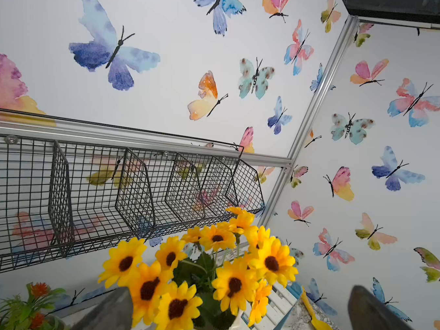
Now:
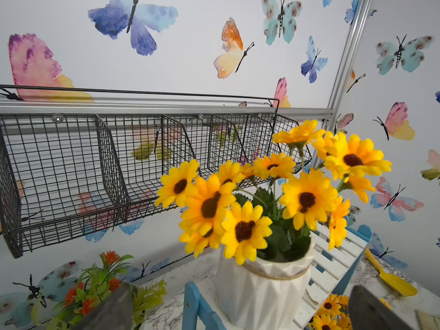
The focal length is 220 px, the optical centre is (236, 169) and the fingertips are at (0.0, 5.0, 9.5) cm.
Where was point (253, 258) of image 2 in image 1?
out of view
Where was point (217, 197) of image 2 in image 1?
[156, 282]
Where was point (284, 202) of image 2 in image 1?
[215, 285]
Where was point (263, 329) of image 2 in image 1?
out of view
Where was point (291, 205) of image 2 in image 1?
[221, 288]
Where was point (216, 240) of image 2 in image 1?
[149, 319]
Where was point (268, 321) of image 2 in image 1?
out of view
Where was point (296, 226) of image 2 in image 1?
[222, 308]
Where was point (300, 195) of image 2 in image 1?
[230, 279]
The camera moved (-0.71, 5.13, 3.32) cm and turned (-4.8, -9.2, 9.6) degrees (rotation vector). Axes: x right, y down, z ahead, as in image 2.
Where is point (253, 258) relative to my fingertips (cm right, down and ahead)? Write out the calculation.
In image 1: out of view, so can't triangulate
Depth by eye: about 13.8 cm
Right of the camera: about 1.1 cm
Down from the camera: about 5.2 cm
Offset = (right, down, depth) - fingertips = (1.1, 5.2, 13.8) - (0.0, 5.0, 9.5) = (1.1, 0.2, 4.3) cm
Would closing now pinch that exact spot? no
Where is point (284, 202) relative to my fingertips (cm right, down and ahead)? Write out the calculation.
In image 1: (215, 285)
Lens distortion: small, but non-square pixels can throw off triangulation
Depth by eye: about 15.3 cm
Right of the camera: about 3.3 cm
Down from the camera: about 2.1 cm
Offset = (right, down, depth) - fingertips = (3.3, 2.1, 15.3) - (0.0, 5.0, 9.5) = (3.3, -2.9, 5.8) cm
Would closing now pinch that exact spot? no
